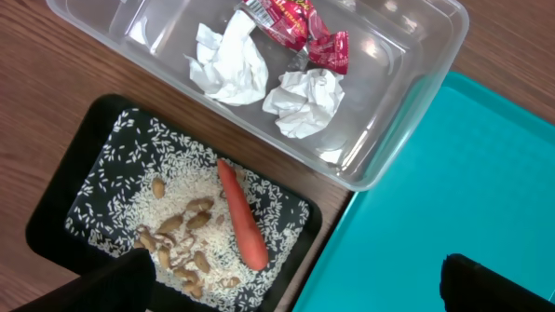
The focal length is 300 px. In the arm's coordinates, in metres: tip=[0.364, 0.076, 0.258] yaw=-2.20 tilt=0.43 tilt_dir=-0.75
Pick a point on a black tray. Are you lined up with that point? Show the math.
Black tray: at (65, 250)
Where the gripper would land: (285, 180)
Gap right in the image ~ -0.251 m
Gap up in the image ~ -0.082 m
Image right, in the arm's axes = (cos(yaw), sin(yaw)) = (cos(-2.20), sin(-2.20)) = (-0.589, -0.808)
Image up, in the arm's axes = (-sin(yaw), cos(yaw)) = (0.808, -0.589)
Move = gap right * image right + gap up * image up = -0.251 * (-0.589, -0.808) + (-0.082) * (0.808, -0.589) = (0.082, 0.251) m
Goal = tip + move = (0.364, 0.076) + (0.082, 0.251) = (0.446, 0.327) m
Distance to move = sqrt(0.082**2 + 0.251**2) = 0.264 m
Lined up (within 0.02 m)? 0.264 >= 0.02, so no
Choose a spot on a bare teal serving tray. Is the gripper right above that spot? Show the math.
Bare teal serving tray: at (482, 195)
Where the gripper would land: (285, 180)
Gap right in the image ~ 0.242 m
Gap up in the image ~ -0.016 m
Image right, in the arm's axes = (cos(yaw), sin(yaw)) = (cos(-2.20), sin(-2.20)) = (-0.589, -0.808)
Image up, in the arm's axes = (-sin(yaw), cos(yaw)) = (0.808, -0.589)
Move = gap right * image right + gap up * image up = 0.242 * (-0.589, -0.808) + (-0.016) * (0.808, -0.589) = (-0.155, -0.186) m
Goal = tip + move = (0.364, 0.076) + (-0.155, -0.186) = (0.209, -0.110) m
Distance to move = sqrt((-0.155)**2 + (-0.186)**2) = 0.242 m
Lined up (within 0.02 m)? 0.242 >= 0.02, so no
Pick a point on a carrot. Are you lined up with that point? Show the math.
Carrot: at (251, 242)
Where the gripper would land: (285, 180)
Gap right in the image ~ -0.035 m
Gap up in the image ~ -0.065 m
Image right, in the arm's axes = (cos(yaw), sin(yaw)) = (cos(-2.20), sin(-2.20)) = (-0.589, -0.808)
Image up, in the arm's axes = (-sin(yaw), cos(yaw)) = (0.808, -0.589)
Move = gap right * image right + gap up * image up = -0.035 * (-0.589, -0.808) + (-0.065) * (0.808, -0.589) = (-0.032, 0.067) m
Goal = tip + move = (0.364, 0.076) + (-0.032, 0.067) = (0.332, 0.143) m
Distance to move = sqrt((-0.032)**2 + 0.067**2) = 0.074 m
Lined up (within 0.02 m)? 0.074 >= 0.02, so no
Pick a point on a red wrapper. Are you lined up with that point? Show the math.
Red wrapper: at (280, 8)
Where the gripper would land: (285, 180)
Gap right in the image ~ -0.008 m
Gap up in the image ~ 0.184 m
Image right, in the arm's axes = (cos(yaw), sin(yaw)) = (cos(-2.20), sin(-2.20)) = (-0.589, -0.808)
Image up, in the arm's axes = (-sin(yaw), cos(yaw)) = (0.808, -0.589)
Move = gap right * image right + gap up * image up = -0.008 * (-0.589, -0.808) + 0.184 * (0.808, -0.589) = (0.153, -0.102) m
Goal = tip + move = (0.364, 0.076) + (0.153, -0.102) = (0.517, -0.026) m
Distance to move = sqrt(0.153**2 + (-0.102)**2) = 0.184 m
Lined up (within 0.02 m)? 0.184 >= 0.02, so no
